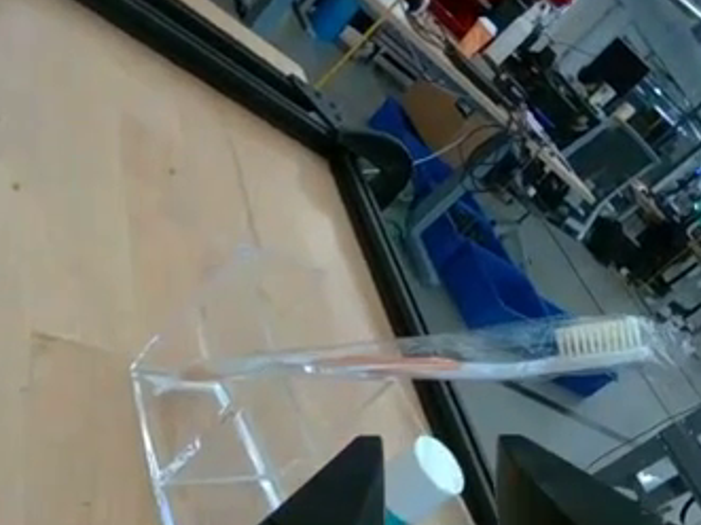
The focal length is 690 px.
In the gripper's forward direction, the gap from the tips to the orange-handled brush @ (420, 352) measures 15 cm.
The gap from the gripper tips to the toothbrushing station @ (210, 437) is around 21 cm.
